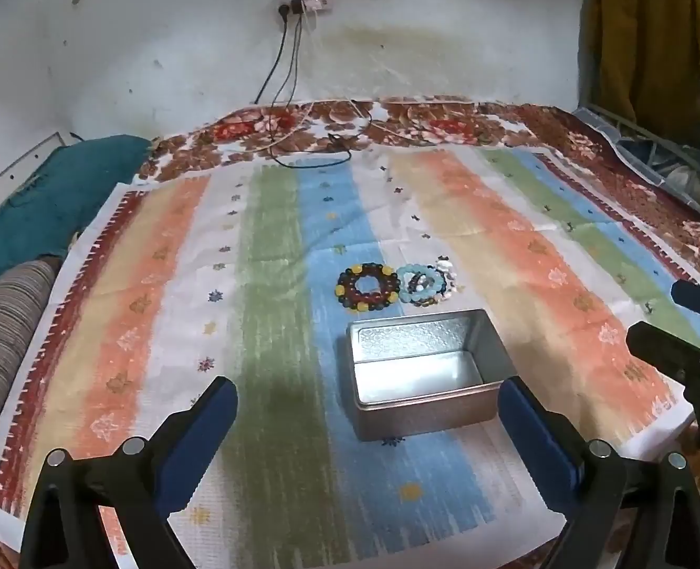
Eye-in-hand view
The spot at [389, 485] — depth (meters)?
0.236
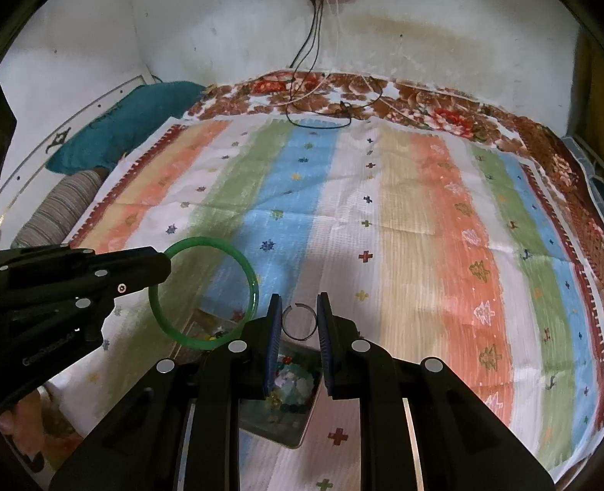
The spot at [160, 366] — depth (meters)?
0.062
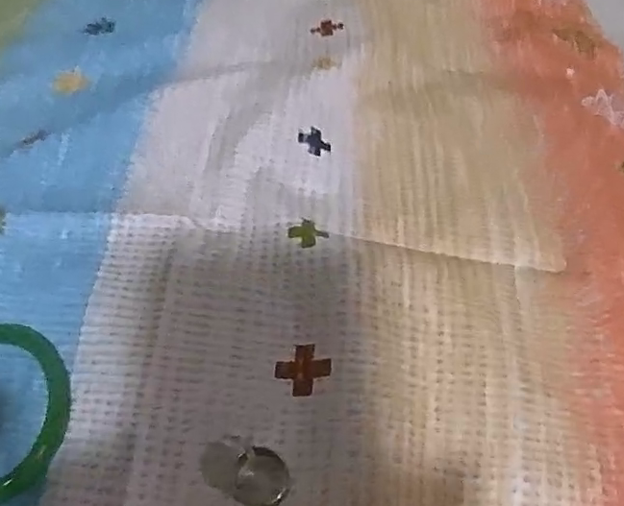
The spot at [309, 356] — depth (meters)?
0.208
